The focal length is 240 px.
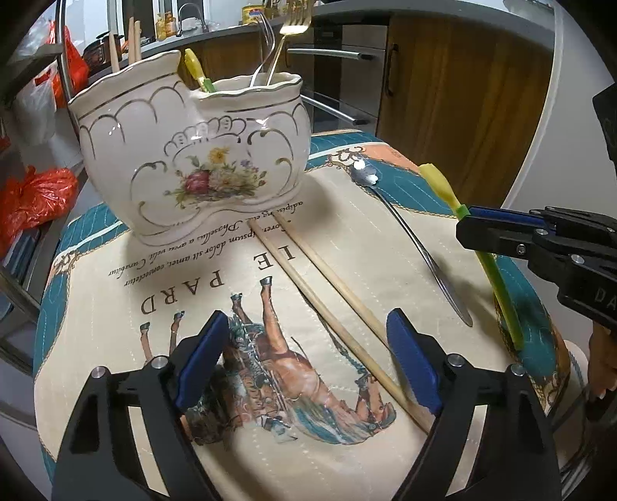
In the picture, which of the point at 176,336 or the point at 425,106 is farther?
the point at 425,106

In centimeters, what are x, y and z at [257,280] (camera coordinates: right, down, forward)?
(-3.0, 1.7, 14.4)

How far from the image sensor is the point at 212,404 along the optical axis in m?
0.094

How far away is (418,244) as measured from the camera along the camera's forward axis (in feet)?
0.528

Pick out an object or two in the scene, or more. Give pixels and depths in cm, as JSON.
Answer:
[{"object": "white flowered ceramic holder", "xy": [193, 166], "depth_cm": 13.1}, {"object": "metal spoon", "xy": [434, 268], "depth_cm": 14.8}, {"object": "yellow tulip spoon", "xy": [440, 185], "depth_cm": 10.9}, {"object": "printed mat", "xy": [116, 308], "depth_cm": 12.4}]

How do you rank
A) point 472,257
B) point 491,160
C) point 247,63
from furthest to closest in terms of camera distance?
point 247,63 > point 491,160 > point 472,257

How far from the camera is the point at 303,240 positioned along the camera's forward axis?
166 millimetres

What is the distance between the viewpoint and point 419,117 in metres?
0.439

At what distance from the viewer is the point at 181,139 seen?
116mm

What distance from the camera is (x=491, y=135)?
298mm

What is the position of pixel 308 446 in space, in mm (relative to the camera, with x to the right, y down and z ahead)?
(2, 89, 82)

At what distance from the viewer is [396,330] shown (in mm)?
101

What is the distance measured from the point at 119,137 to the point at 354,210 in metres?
0.174

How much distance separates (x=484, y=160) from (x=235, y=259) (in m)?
0.474

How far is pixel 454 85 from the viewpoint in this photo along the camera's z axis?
0.312 m

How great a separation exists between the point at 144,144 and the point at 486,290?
240mm

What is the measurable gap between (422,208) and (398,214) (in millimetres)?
29

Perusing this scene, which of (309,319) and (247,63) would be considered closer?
(309,319)
